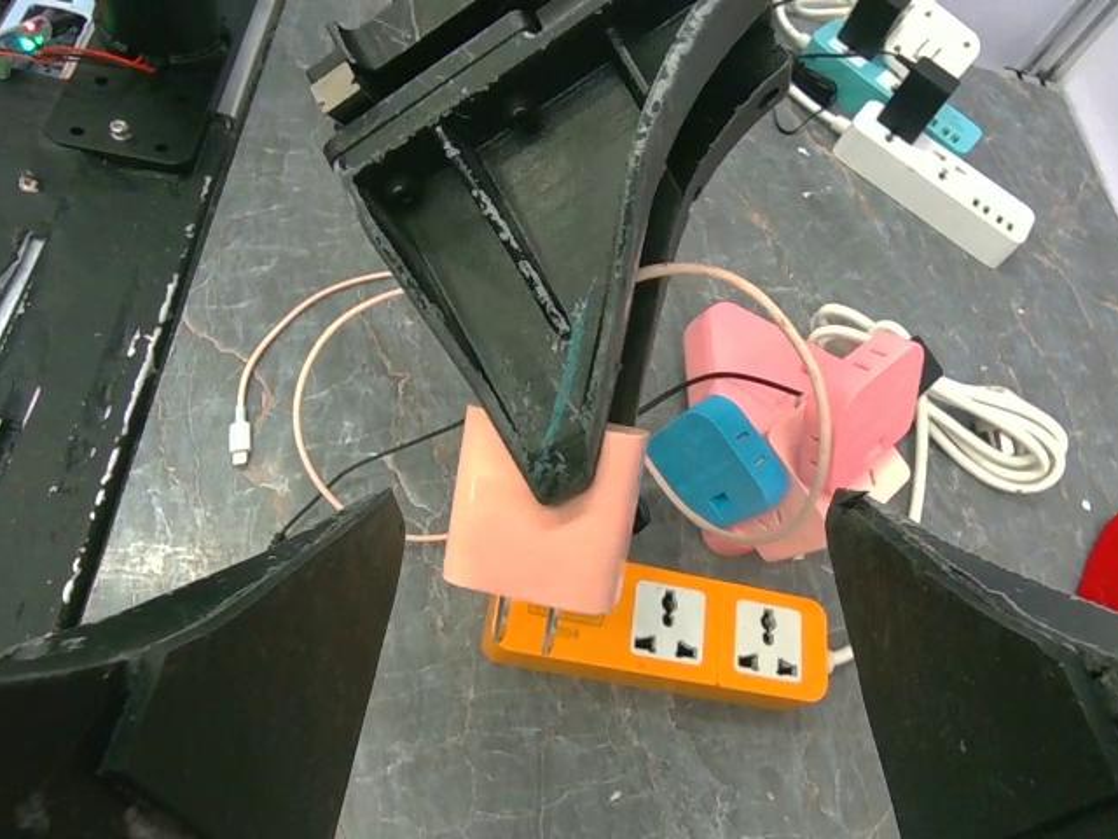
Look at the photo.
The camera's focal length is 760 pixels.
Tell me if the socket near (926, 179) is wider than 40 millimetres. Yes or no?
Yes.
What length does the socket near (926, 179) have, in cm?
That's around 15.3 centimetres.
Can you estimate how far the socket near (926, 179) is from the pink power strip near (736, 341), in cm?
roughly 26.8 centimetres
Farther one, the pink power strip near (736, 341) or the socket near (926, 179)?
The socket, I'd say.
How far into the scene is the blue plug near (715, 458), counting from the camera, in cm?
Somewhere near 33.1 centimetres.
